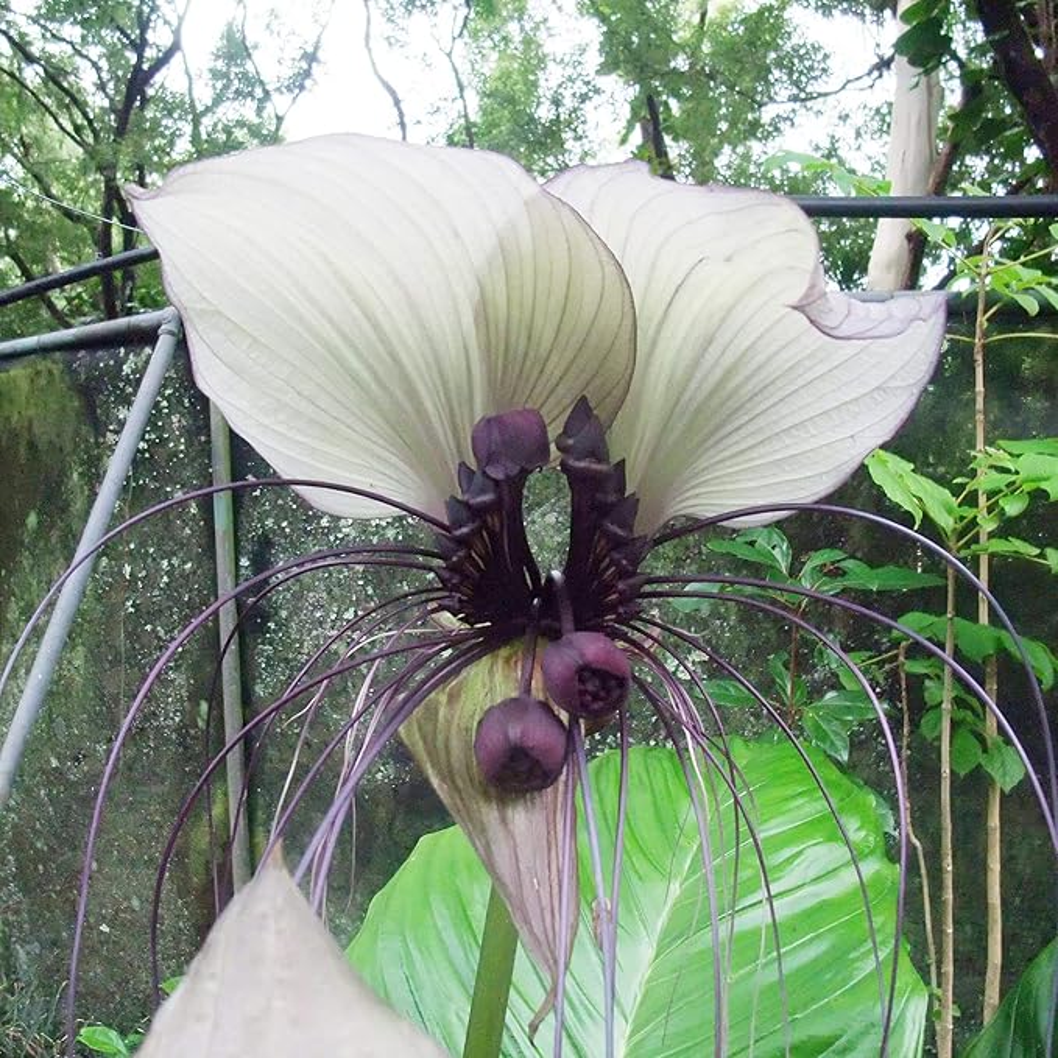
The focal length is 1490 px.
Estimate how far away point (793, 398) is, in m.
0.486
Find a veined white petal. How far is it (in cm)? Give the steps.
Location: (387, 304)
Edge pixels: (162, 262), (630, 351)
Apparent span = sqrt((630 - 162)^2 + (351 - 262)^2) = 476 px
Physical span: about 14.8 cm
Distance = focal length * physical span / apparent span = 1490 * 14.8 / 476 = 46.3 cm
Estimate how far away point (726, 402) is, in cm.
48.8
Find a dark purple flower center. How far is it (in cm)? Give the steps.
Location: (502, 538)
Edge pixels: (539, 416), (539, 628)
Apparent span = 628 - 416 = 212 px
Physical span: about 7.0 cm
Distance = focal length * physical span / apparent span = 1490 * 7.0 / 212 = 49.2 cm
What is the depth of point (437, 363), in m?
0.476
